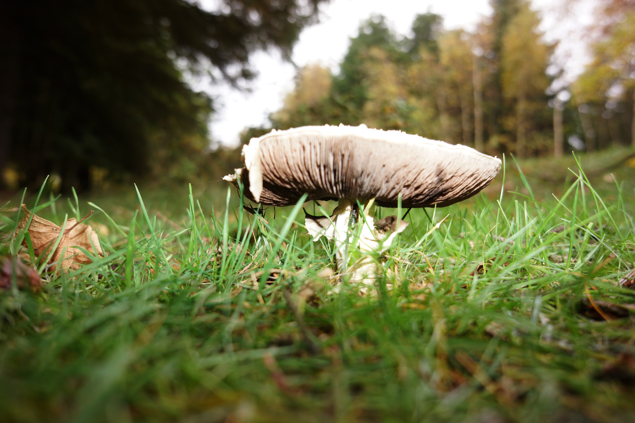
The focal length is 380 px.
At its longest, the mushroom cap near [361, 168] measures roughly 12.1 cm.
